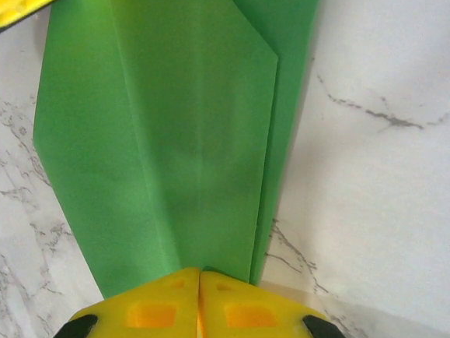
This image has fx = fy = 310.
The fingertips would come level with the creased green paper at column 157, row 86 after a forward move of 0.9 inches.
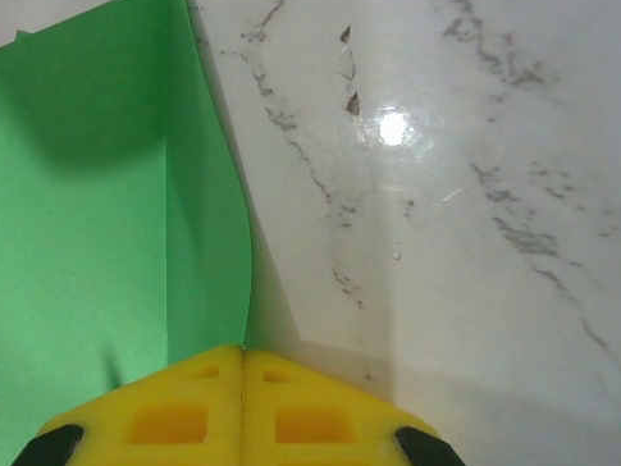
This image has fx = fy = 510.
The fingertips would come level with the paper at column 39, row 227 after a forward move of 0.9 inches.
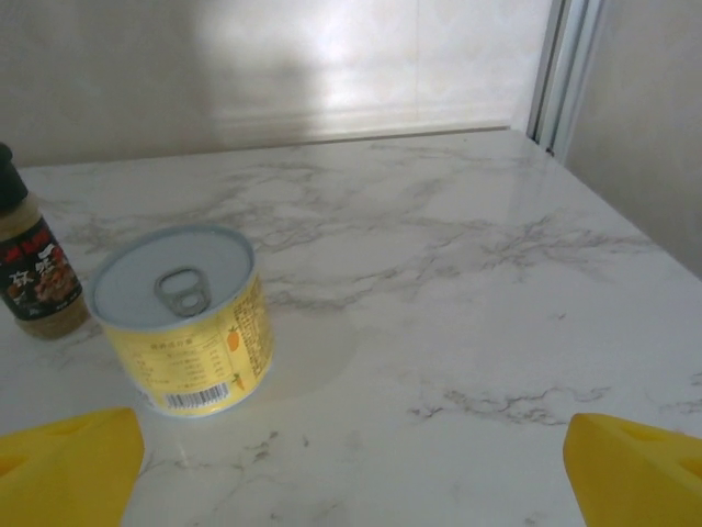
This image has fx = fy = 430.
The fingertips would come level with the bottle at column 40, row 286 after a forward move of 5.3 inches.
